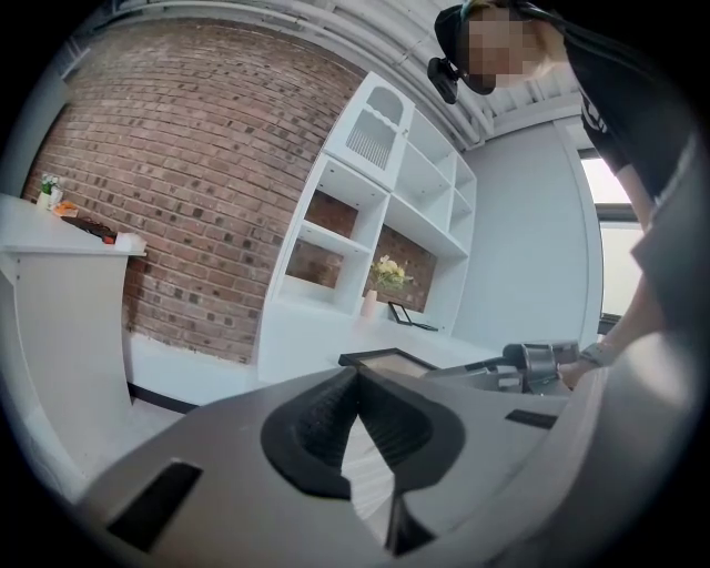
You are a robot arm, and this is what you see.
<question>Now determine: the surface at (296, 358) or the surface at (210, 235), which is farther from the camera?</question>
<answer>The surface at (210, 235).</answer>
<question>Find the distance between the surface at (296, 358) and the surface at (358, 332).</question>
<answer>24.7 cm.</answer>
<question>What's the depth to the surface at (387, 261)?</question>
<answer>78.2 cm.</answer>
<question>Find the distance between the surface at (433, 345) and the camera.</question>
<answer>51.4 cm.</answer>
